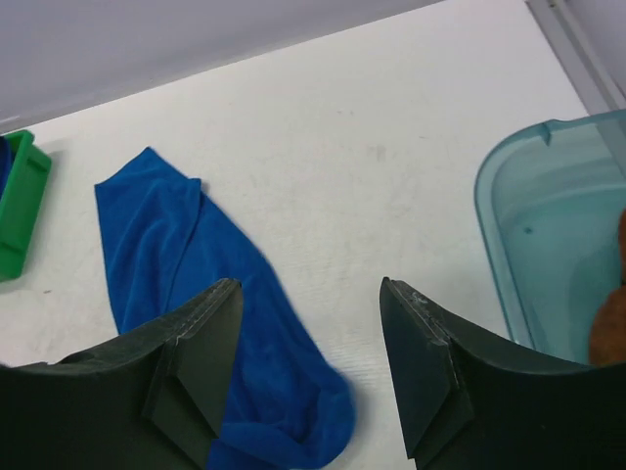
What is the depth value of the spot at (418,265), in centimeters?
Answer:
Around 39.8 cm.
which is deeper the spot at (592,95) or the spot at (412,387)
Answer:
It would be the spot at (592,95).
The spot at (28,248): more than 80 cm from the lens or not? (Y/N)
Answer:
N
How much distance separates the camera from the spot at (311,119), in centimeters?
Answer:
Maybe 52.9 cm.
The spot at (432,82) — depth, in centimeters?
Answer:
Around 50.5 cm.
Compute the depth of the spot at (118,251) in camera coordinates. Give it in centimeters.
Answer:
Roughly 50.5 cm from the viewpoint.
